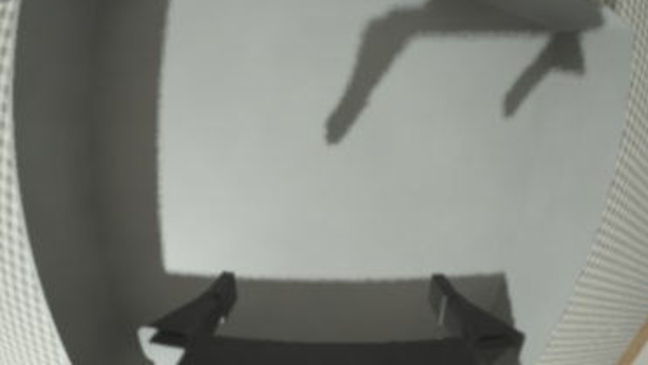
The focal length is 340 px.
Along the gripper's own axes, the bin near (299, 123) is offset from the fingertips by 0.7 inches to the left, 2.7 inches up and 2.2 inches forward.
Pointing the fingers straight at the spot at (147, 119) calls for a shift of 4.1 inches to the left and 2.9 inches up.
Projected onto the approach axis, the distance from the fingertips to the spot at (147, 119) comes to 1.6 inches.
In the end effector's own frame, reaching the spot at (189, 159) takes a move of 3.2 inches to the left, 2.0 inches up and 1.8 inches forward.
